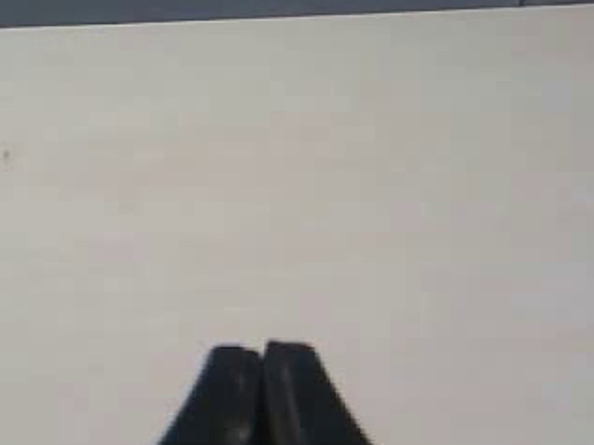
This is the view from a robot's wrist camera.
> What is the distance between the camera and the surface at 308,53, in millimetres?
631 millimetres
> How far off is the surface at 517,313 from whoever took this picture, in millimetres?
423 millimetres
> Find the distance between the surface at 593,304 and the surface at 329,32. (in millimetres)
309 millimetres
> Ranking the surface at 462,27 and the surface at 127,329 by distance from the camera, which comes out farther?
The surface at 462,27
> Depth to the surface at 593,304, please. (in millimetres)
430 millimetres
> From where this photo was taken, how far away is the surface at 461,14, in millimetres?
694 millimetres
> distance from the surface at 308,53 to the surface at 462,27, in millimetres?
123 millimetres
